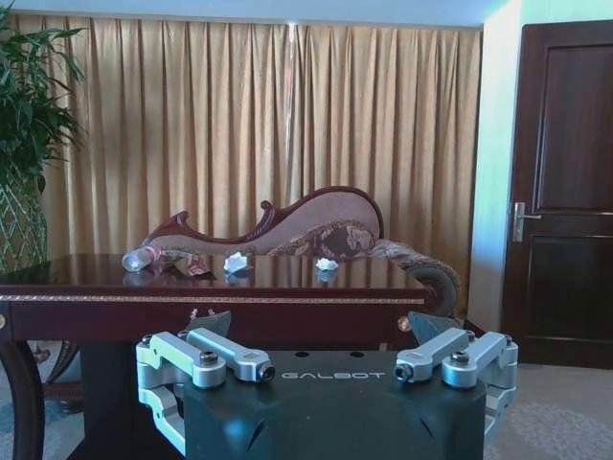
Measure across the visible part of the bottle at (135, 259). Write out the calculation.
Physical size ≈ 12.7 cm
Opposite edges: (123, 266), (158, 249)
Size in the image = sqrt((158 - 123)^2 + (266 - 249)^2) = 39 px
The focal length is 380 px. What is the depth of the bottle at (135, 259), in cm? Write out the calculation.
Depth = focal length * physical size / size in the image = 380 * 12.7 / 39 = 123.7 cm
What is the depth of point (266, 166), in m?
3.06
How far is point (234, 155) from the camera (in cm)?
307.4
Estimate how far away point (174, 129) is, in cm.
302.9
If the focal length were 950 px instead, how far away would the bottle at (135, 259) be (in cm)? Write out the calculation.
Depth = focal length * physical size / size in the image = 950 * 12.7 / 39 = 309.4 cm
